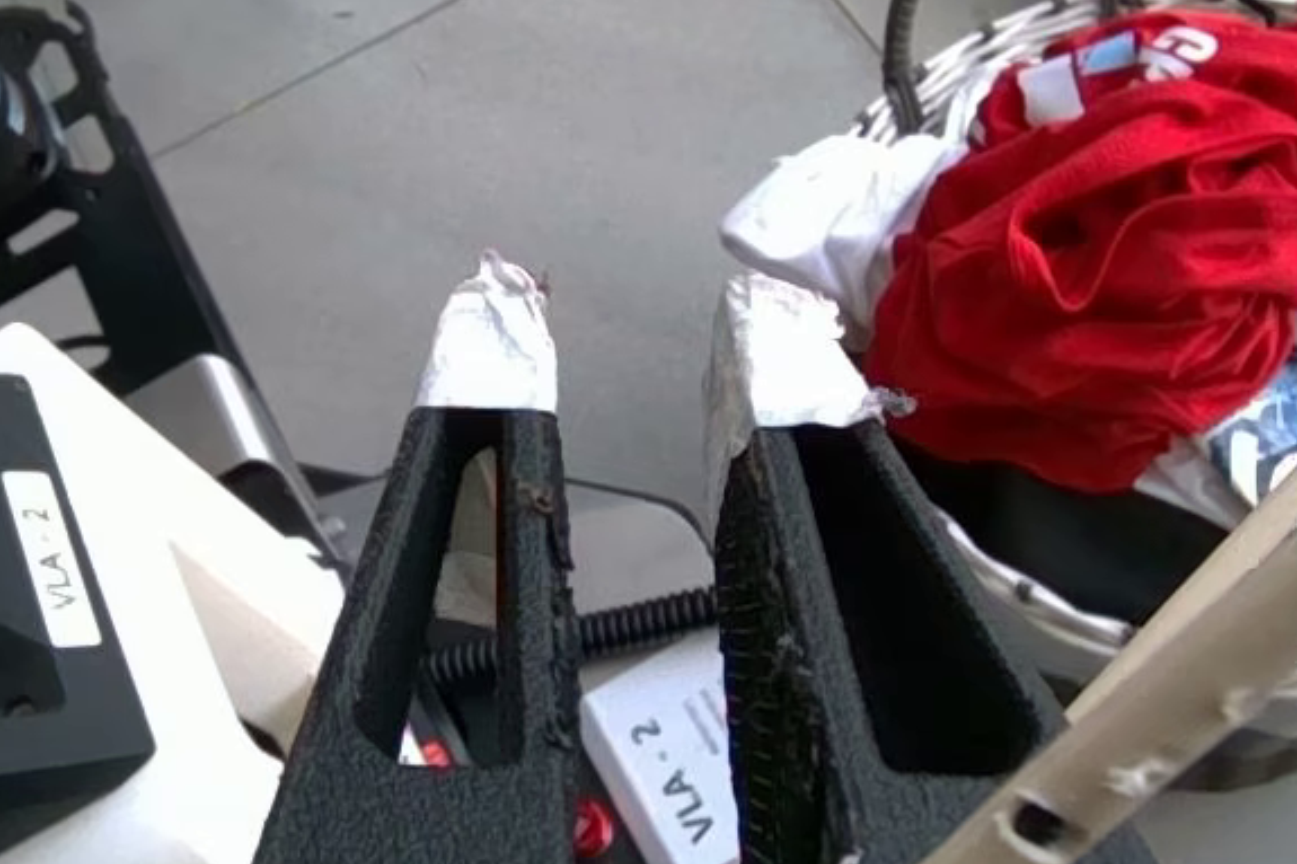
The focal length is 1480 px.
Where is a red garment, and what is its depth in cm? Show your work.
Location: (1237, 197)
Endpoints: (1037, 70), (1244, 401)
Apparent span = √((1244 - 1037)² + (401 - 70)²) = 390 px
Real span ≈ 15.7 cm
Distance = focal length · real span / apparent span = 1480 · 15.7 / 390 = 59.6 cm
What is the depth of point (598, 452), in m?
1.051
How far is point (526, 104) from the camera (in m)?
1.194
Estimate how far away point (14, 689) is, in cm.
27.9
